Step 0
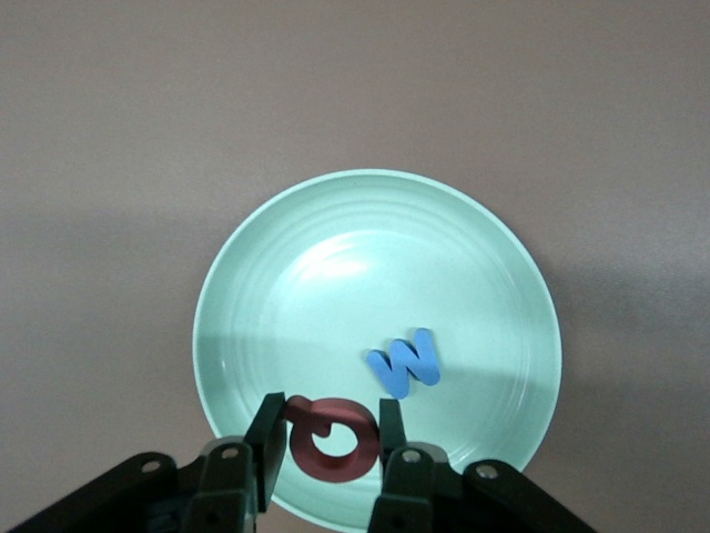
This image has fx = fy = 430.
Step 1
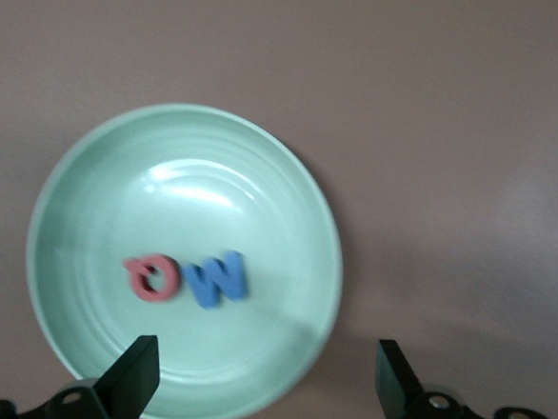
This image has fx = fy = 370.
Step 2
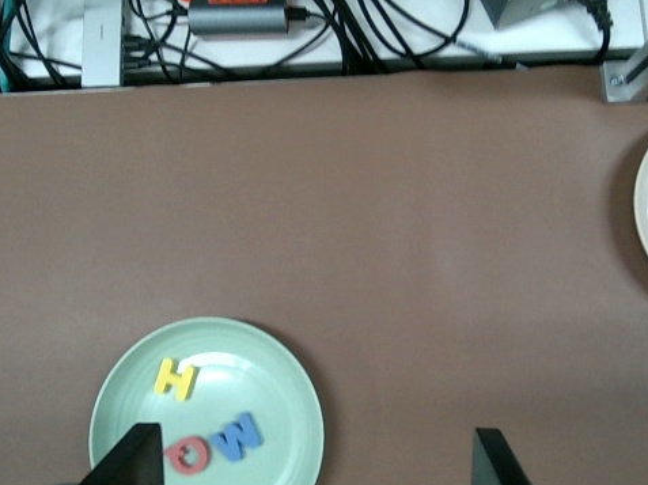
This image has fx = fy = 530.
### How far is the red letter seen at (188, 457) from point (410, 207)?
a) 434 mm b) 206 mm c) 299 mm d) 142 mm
c

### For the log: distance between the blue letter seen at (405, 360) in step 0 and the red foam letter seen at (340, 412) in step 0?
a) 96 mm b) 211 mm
a

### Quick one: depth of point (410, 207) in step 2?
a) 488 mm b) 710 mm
a

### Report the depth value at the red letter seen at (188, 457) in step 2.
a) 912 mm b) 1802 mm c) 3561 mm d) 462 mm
d

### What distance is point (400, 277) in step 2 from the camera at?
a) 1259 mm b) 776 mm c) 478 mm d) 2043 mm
c

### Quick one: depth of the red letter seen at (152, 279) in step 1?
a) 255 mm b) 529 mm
a

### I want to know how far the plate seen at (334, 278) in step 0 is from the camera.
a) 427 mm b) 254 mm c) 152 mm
b

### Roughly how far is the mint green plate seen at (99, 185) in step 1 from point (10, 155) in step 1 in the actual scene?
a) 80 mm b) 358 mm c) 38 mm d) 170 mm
a

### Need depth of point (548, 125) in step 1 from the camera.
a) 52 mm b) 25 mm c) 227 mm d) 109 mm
c

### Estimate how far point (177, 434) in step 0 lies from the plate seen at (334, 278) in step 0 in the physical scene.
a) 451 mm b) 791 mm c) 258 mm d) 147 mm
d

